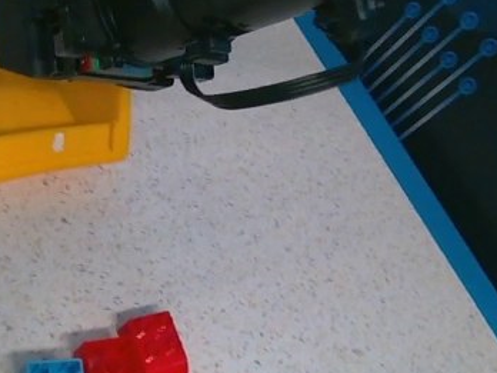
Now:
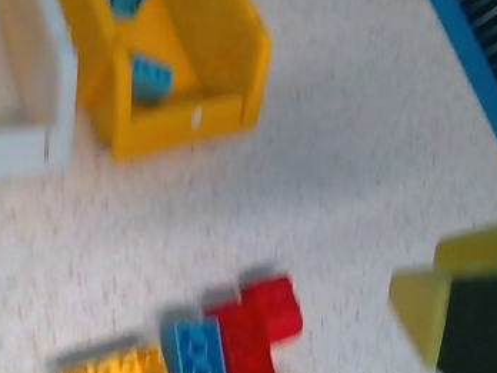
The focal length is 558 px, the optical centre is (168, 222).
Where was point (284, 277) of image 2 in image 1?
[166, 312]
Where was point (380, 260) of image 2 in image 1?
[282, 304]
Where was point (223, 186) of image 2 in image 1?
[101, 225]
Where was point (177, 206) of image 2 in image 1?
[47, 244]
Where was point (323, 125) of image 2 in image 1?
[215, 170]
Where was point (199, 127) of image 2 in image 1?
[62, 152]
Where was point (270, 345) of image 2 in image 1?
out of view
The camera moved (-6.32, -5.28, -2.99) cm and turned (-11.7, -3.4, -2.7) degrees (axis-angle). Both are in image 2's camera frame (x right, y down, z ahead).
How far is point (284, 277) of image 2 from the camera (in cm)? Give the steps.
Same point in image 1: (166, 312)
Lens distortion: small
Without the rotation = (166, 312) rotated by (11.7, 3.4, 2.7) degrees = (198, 198)
Parallax in x = 198 - 284 = -86 px
Pixels from centre = 198 - 168 = 30 px
Depth = (focal length * move right - pixels from centre * move ahead) / parallax = (558 * (-6.32) - 30 * (-2.99)) / (-86) = (-3526.56 - (-89.7)) / (-86) = -3436.86 / (-86) = 40.0 cm
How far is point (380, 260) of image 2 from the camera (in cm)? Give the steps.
Same point in image 1: (282, 304)
Lens distortion: small
Without the rotation = (282, 304) rotated by (11.7, 3.4, 2.7) degrees = (314, 196)
Parallax in x = 314 - 380 = -66 px
Pixels from centre = 314 - 168 = 146 px
Depth = (focal length * move right - pixels from centre * move ahead) / parallax = (558 * (-6.32) - 146 * (-2.99)) / (-66) = (-3526.56 - (-436.54)) / (-66) = -3090.02 / (-66) = 46.8 cm
